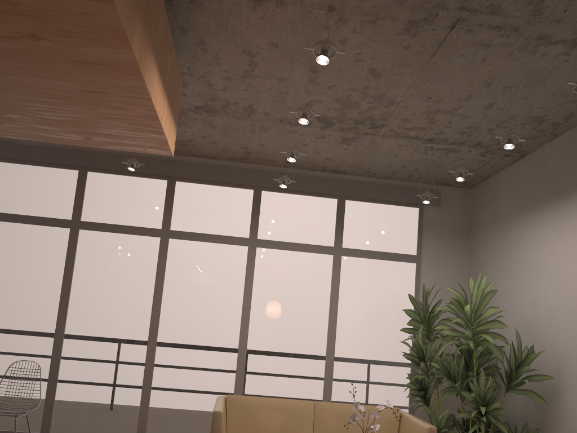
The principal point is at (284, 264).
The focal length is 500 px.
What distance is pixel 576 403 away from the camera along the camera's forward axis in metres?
3.93

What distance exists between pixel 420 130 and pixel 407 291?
2.07 metres

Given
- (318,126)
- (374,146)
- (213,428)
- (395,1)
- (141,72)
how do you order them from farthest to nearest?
(374,146), (318,126), (213,428), (395,1), (141,72)

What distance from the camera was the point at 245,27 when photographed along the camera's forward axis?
3289 millimetres

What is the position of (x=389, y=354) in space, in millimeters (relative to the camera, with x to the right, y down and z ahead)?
(1231, 1052, 5850)

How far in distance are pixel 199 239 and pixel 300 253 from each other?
1.20 m

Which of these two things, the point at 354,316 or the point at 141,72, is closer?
the point at 141,72

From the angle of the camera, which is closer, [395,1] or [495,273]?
[395,1]

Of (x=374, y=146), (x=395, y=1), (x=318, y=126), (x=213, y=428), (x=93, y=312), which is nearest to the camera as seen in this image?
(x=395, y=1)

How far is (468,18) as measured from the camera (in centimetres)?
300

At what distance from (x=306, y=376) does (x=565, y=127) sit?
3597mm

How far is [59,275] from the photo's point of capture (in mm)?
5617

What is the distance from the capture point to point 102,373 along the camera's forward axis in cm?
553

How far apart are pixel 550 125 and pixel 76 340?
5.21m

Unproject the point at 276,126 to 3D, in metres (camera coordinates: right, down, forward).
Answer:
(-0.08, -1.34, 4.82)

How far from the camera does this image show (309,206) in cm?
599

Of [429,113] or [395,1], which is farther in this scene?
[429,113]

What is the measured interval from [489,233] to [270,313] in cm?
266

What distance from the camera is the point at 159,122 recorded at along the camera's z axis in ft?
9.84

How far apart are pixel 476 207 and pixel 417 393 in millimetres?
2382

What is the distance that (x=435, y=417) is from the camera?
4937 millimetres

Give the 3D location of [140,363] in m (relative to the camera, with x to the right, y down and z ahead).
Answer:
(-1.63, 1.11, 5.58)

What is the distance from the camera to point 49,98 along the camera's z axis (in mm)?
2801
